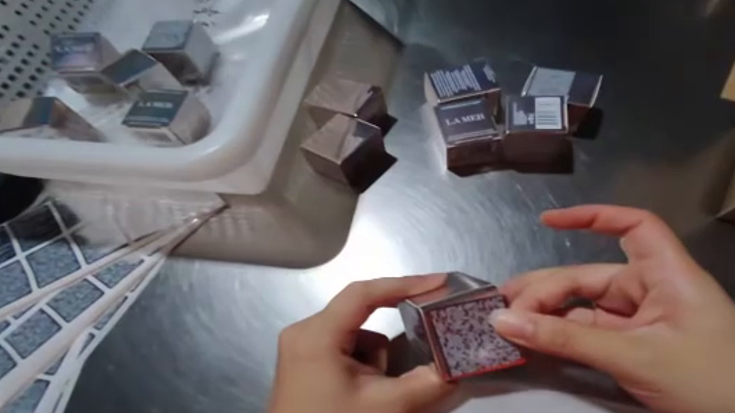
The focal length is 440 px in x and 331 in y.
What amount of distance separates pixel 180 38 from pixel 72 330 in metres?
0.32

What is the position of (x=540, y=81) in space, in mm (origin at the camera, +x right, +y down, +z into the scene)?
(128, -121, 329)

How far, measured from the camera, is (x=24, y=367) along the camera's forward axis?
1.037 ft

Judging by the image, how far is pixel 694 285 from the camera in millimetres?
154

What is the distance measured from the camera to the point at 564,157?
33.7 centimetres

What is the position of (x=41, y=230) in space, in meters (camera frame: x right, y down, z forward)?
(-0.272, 0.029, 0.386)

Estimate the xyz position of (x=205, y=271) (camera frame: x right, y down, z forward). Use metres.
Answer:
(-0.123, 0.067, 0.339)

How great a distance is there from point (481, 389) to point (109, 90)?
1.508ft

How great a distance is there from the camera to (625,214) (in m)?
0.18

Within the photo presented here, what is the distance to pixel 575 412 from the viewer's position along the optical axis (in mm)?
208

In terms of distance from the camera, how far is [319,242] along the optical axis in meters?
0.34

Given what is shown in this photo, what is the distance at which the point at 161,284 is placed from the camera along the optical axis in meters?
0.34

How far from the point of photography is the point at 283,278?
1.085 feet

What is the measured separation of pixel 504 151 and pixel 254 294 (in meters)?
0.23

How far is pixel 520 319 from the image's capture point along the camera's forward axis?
0.577 ft
